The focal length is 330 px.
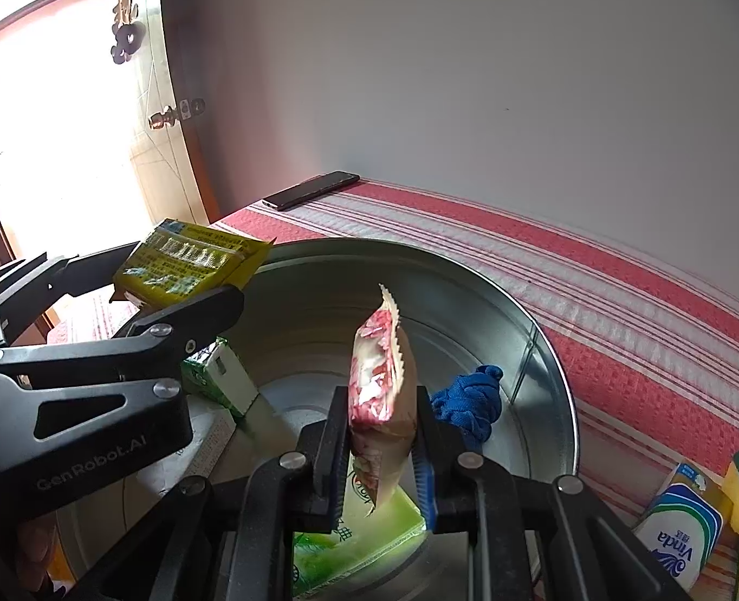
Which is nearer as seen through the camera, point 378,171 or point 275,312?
point 275,312

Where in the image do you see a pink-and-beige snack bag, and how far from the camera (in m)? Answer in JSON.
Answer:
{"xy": [382, 371], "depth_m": 0.092}

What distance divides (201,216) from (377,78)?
0.647 metres

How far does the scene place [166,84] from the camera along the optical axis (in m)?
0.597

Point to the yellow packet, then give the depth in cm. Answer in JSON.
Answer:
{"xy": [189, 262], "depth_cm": 13.2}

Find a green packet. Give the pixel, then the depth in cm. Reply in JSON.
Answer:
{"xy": [357, 544], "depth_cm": 10.6}

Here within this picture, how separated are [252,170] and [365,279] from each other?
0.702 meters

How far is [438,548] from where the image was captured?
0.121 meters

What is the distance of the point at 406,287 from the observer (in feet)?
0.722

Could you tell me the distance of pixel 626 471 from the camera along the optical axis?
12.9 cm

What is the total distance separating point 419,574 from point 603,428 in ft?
0.444

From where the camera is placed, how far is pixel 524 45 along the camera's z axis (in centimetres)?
26.8

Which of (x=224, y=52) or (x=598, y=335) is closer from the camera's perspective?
(x=598, y=335)

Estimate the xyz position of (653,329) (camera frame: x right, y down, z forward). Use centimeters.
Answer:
(24.3, 2.3, 20.7)

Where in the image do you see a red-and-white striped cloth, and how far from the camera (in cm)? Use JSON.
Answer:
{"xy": [644, 317], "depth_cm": 22.0}

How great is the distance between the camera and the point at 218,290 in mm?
121

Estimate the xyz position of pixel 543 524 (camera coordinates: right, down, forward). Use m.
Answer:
(0.042, 0.053, 0.058)

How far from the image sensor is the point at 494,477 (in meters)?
0.068

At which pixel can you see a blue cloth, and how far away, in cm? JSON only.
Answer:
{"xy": [468, 398], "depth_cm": 15.7}

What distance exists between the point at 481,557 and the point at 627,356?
8.97 inches

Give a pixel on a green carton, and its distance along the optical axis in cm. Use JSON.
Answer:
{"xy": [222, 371], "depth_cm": 17.0}

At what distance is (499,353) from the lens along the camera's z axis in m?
0.171

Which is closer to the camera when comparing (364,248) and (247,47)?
(364,248)
